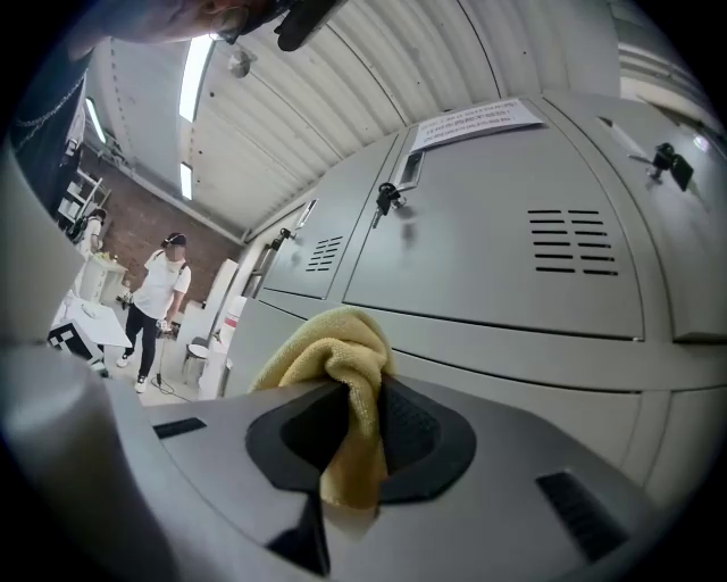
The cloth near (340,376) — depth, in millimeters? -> 89mm
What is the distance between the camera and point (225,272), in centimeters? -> 305.3cm
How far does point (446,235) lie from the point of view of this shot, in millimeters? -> 148mm
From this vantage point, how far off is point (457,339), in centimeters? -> 10.9cm
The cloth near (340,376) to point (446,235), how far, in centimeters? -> 14.6cm
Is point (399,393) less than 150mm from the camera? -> yes
